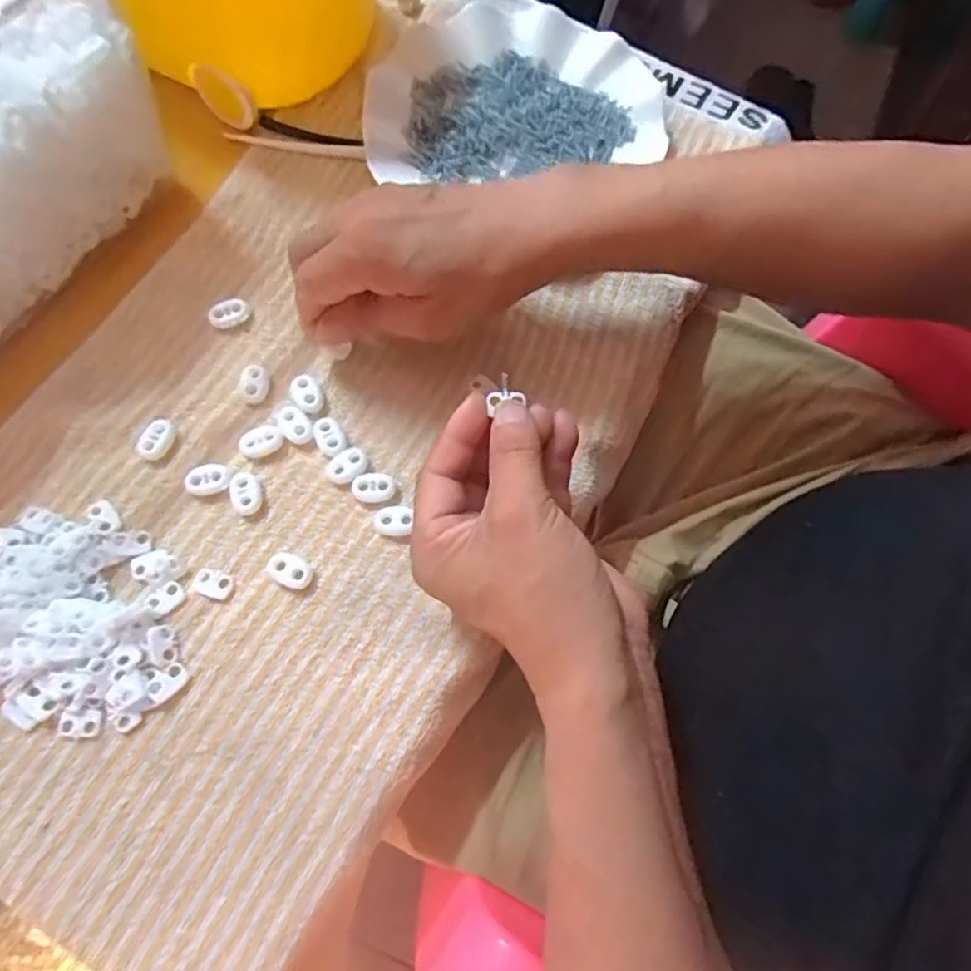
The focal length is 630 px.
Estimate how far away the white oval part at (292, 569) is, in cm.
31.4
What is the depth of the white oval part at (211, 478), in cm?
32.5
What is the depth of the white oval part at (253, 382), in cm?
34.4
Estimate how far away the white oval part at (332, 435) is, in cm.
33.6
